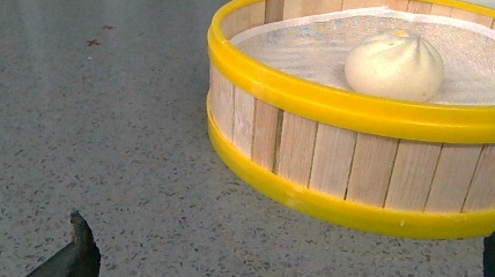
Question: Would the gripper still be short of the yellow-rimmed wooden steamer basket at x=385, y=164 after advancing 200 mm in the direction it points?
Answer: no

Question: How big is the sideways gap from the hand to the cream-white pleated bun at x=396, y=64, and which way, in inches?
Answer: 3.0 in to the right or so.

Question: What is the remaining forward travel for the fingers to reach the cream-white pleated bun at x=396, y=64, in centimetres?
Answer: About 17.5 cm, forward only.

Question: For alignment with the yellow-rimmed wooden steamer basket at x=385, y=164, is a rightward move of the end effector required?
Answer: yes

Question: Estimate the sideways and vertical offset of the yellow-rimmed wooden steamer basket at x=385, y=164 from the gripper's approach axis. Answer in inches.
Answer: Shift 2.0 in to the right and 1.3 in down.

